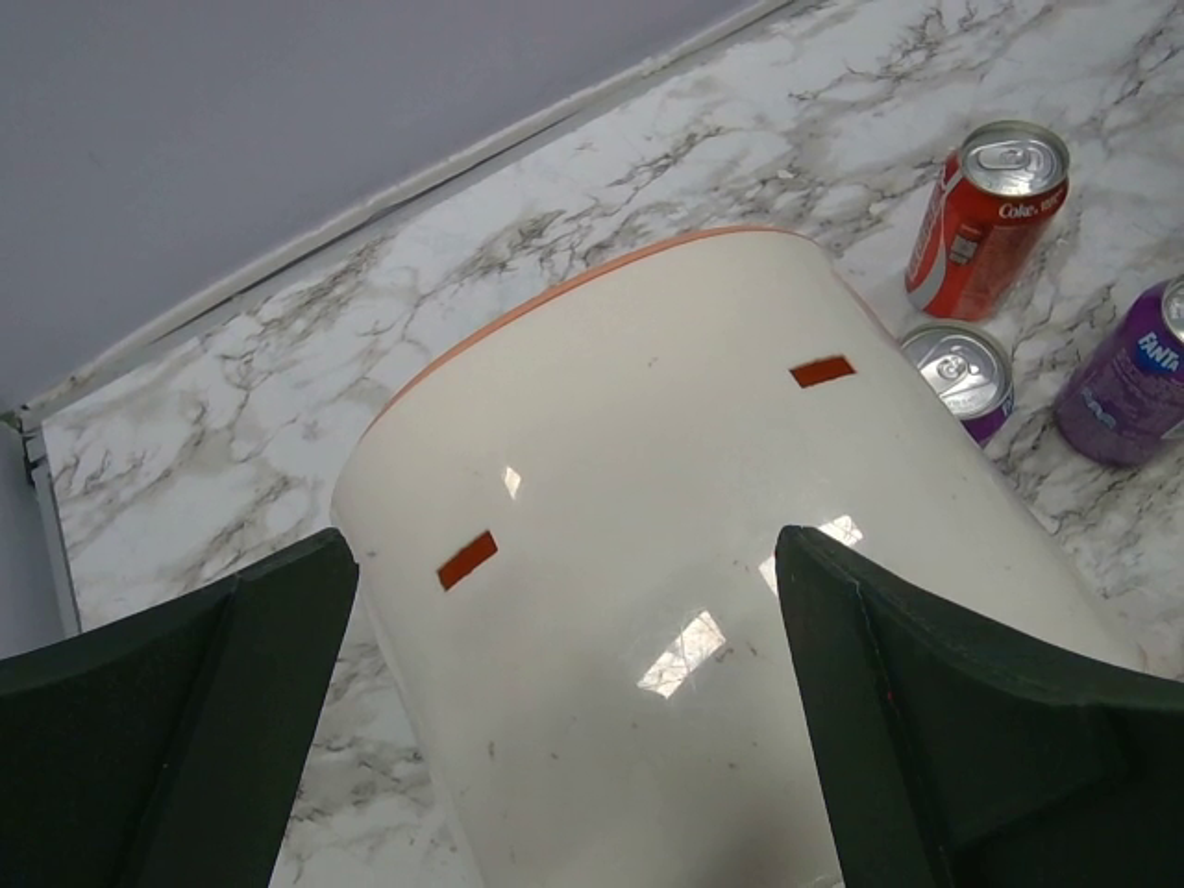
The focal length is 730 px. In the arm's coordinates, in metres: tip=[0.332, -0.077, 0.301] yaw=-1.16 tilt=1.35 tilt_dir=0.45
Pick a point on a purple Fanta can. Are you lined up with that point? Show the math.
Purple Fanta can: pixel (1120, 407)
Spot straight below the gripper: (594, 595)
Offset right in the picture ≈ 0.247 m
Offset up in the picture ≈ 0.136 m
Picture right, in the arm's axes = (cos(yaw), sin(yaw)) = (cos(-1.16), sin(-1.16)) = (0.399, -0.917)
Picture up, in the arm's axes = (-sin(yaw), cos(yaw)) = (0.917, 0.399)
Move = offset right * picture right + offset up * picture up = 0.247 * (0.399, -0.917) + 0.136 * (0.917, 0.399) = (0.223, -0.172) m
New position = tip + move = (0.332, -0.077) + (0.223, -0.172) = (0.555, -0.249) m
Distance to move = sqrt(0.223^2 + (-0.172)^2) = 0.282 m
Lined up (within 0.02 m)? 0.282 >= 0.02, so no
